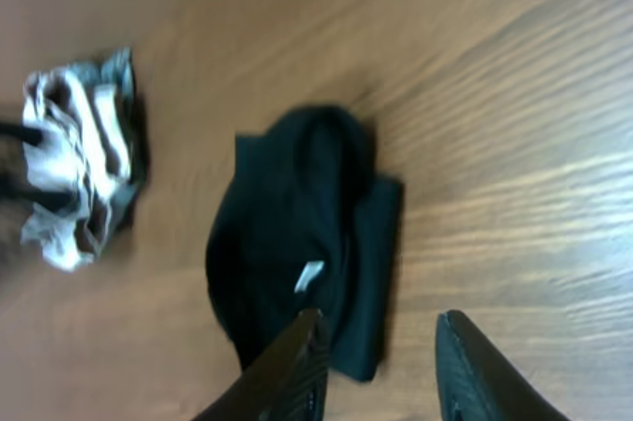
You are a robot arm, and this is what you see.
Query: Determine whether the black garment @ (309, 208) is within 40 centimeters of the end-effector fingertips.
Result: Yes.
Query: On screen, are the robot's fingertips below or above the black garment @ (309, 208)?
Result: Below.
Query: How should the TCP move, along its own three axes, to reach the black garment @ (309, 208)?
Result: Left: 6.1 centimeters / down: 12.5 centimeters / forward: 26.7 centimeters.
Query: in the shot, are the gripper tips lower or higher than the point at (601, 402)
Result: Higher.
